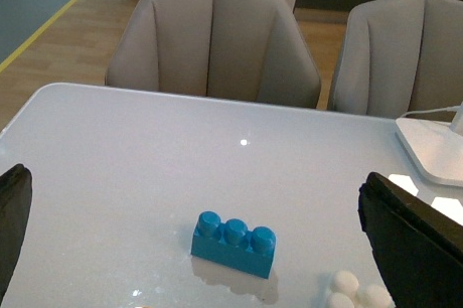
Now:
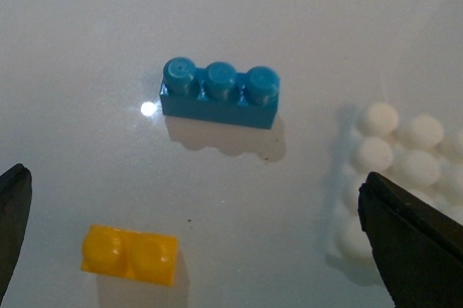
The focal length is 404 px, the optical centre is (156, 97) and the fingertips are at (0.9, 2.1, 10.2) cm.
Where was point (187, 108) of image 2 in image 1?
[210, 249]
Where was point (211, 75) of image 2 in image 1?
[231, 226]
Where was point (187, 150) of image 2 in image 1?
[206, 284]
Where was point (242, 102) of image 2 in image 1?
[249, 249]
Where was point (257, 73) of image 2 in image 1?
[260, 230]
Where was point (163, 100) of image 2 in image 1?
[194, 240]
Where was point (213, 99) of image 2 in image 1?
[230, 244]
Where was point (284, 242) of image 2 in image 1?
out of view
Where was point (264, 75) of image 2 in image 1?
[265, 232]
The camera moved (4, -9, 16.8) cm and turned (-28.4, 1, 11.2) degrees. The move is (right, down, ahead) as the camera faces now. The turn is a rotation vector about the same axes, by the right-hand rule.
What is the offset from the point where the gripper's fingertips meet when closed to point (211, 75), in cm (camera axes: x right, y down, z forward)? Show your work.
In image 1: (231, 226)
Lens distortion: small
Corrected for the turn = (231, 226) rotated by (28.4, -1, -11.2) degrees = (225, 6)
Parallax in y = 6 − 75 = -69 px
Pixels from centre = 6 − 97 = -91 px
Depth = (focal length × move down − pixels from centre × move ahead) / parallax = (404 × (-9) − (-91) × 16.8) / (-69) = (-3636 − (-1528.8)) / (-69) = -2107.2 / (-69) = 30.5 cm
Right of the camera = (x − centre x) × depth / focal length = (211 − 156) × 30.5 / 404 = 4.2 cm
Down from the camera = (y − centre y) × depth / focal length = (75 − 97) × 30.5 / 404 = -1.7 cm
Offset = (right, down, depth) − fingertips = (4.2, -1.7, 30.5) − (0.9, 2.1, 10.2) = (3.3, -3.8, 20.3) cm
Between the fingers? no
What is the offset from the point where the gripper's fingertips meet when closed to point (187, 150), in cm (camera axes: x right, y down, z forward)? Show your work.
In image 1: (206, 284)
Lens distortion: small
Corrected for the turn = (206, 284) rotated by (28.4, -1, -11.2) degrees = (208, 62)
Parallax in y = 62 − 150 = -88 px
Pixels from centre = 62 − 97 = -35 px
Depth = (focal length × move down − pixels from centre × move ahead) / parallax = (404 × (-9) − (-35) × 16.8) / (-88) = (-3636 − (-588)) / (-88) = -3048 / (-88) = 34.6 cm
Right of the camera = (x − centre x) × depth / focal length = (187 − 156) × 34.6 / 404 = 2.7 cm
Down from the camera = (y − centre y) × depth / focal length = (150 − 97) × 34.6 / 404 = 4.5 cm
Offset = (right, down, depth) − fingertips = (2.7, 4.5, 34.6) − (0.9, 2.1, 10.2) = (1.8, 2.4, 24.4) cm
Between the fingers? no
